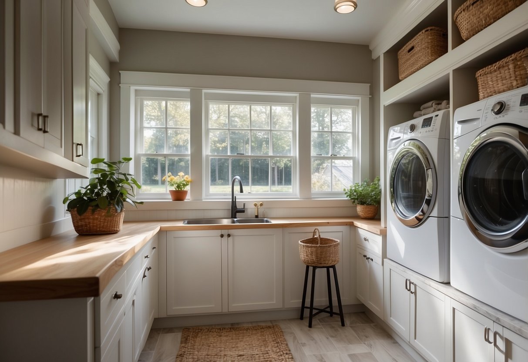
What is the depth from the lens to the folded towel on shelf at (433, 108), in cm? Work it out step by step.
Edges: (413, 113), (449, 103)
Physical span parallel to the image plane ≈ 26.9 cm
Apparent span = sqrt((449 - 413)^2 + (113 - 103)^2) = 37 px
Focal length ≈ 310 px
Depth = focal length * physical span / apparent span = 310 * 26.9 / 37 = 225.4 cm
